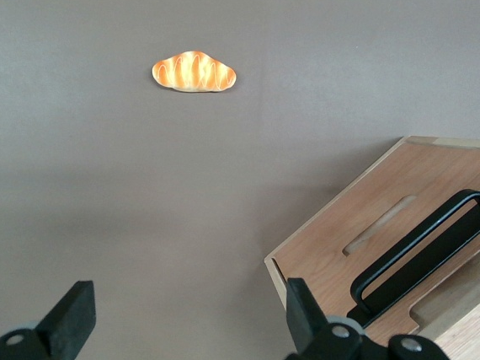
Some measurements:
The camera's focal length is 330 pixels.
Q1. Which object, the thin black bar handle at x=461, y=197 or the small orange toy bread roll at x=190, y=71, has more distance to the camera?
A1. small orange toy bread roll

